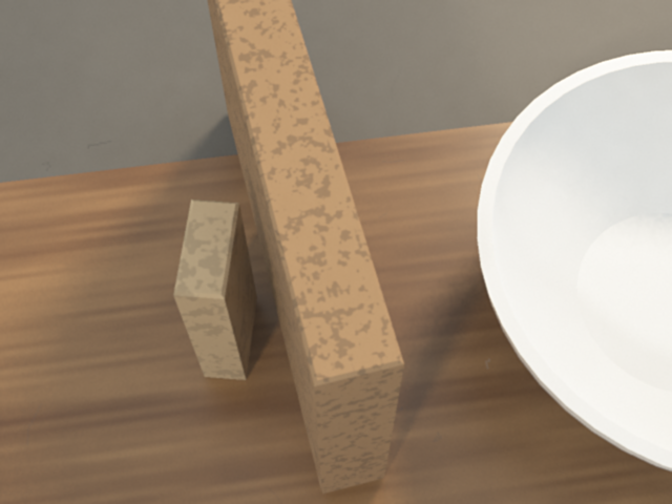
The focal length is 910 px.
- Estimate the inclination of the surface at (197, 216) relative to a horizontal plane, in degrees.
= 0
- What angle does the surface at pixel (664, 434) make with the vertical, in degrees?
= 44
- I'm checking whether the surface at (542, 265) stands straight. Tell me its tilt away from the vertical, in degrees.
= 50
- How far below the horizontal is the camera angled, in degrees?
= 62
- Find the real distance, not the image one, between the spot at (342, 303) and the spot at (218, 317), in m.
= 0.06
